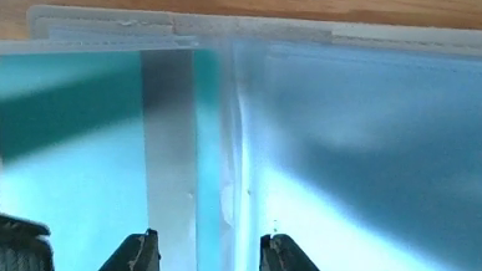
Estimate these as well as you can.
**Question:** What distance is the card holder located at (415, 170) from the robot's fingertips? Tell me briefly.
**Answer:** Distance is 1.8 inches.

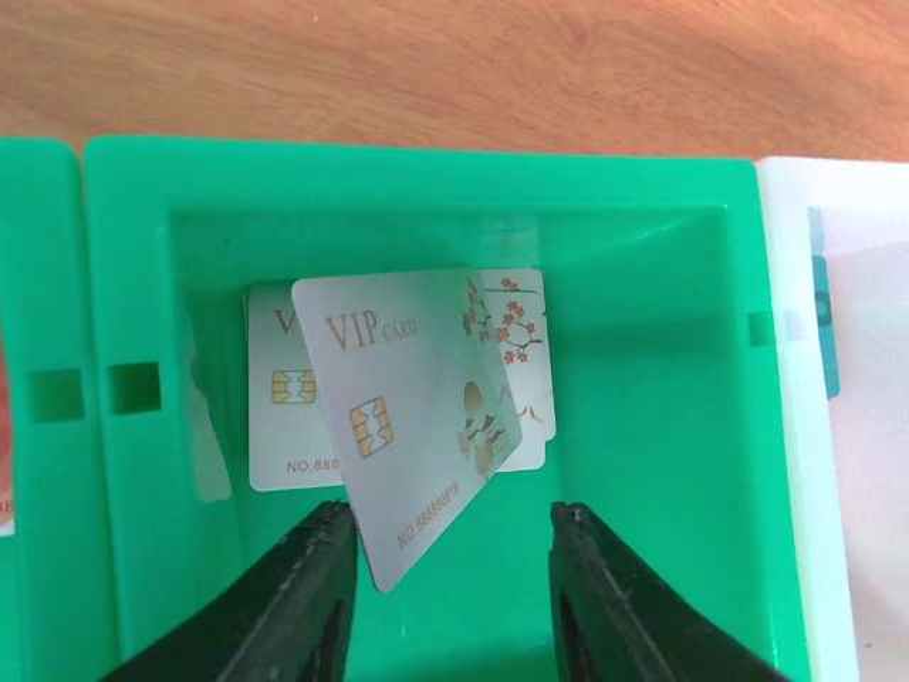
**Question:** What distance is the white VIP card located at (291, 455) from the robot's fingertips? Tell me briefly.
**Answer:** Distance is 2.7 inches.

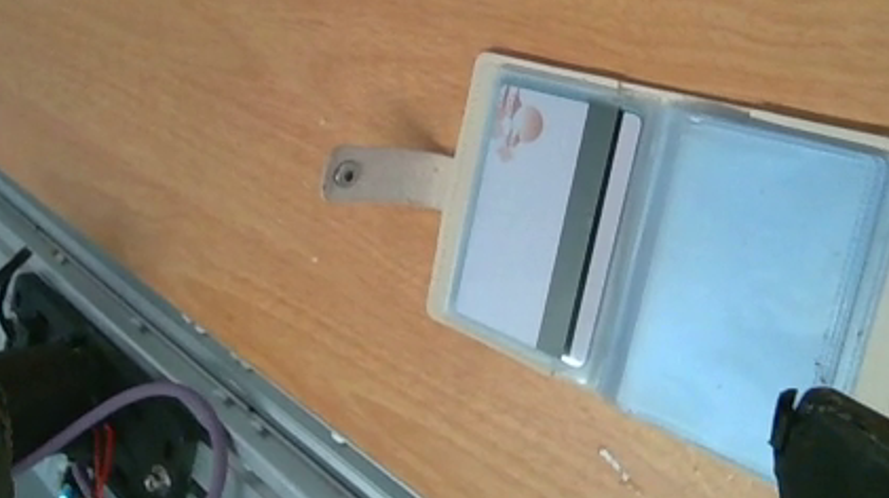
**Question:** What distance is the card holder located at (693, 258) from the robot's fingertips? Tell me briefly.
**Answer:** Distance is 7.0 inches.

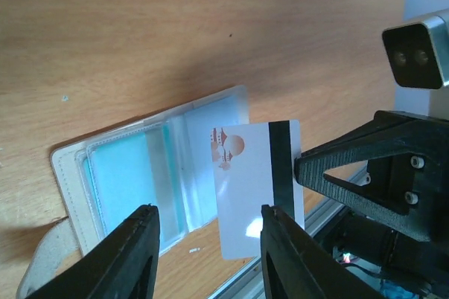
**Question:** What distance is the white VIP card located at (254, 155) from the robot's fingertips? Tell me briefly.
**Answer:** Distance is 3.3 inches.

